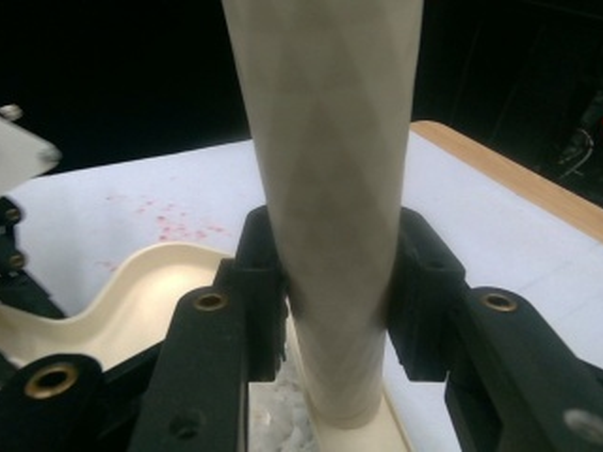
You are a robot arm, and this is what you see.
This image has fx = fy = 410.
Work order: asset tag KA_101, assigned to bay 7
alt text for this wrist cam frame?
A black gripper holds a pale, faceted cylindrical object upright above a white table.
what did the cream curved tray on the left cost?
The photo doesn't show what it cost, so I can't tell.
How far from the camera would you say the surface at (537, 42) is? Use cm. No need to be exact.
118 centimetres
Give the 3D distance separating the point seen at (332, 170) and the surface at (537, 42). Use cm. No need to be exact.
141 centimetres
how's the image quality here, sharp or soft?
Somewhat soft and grainy
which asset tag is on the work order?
KA_101
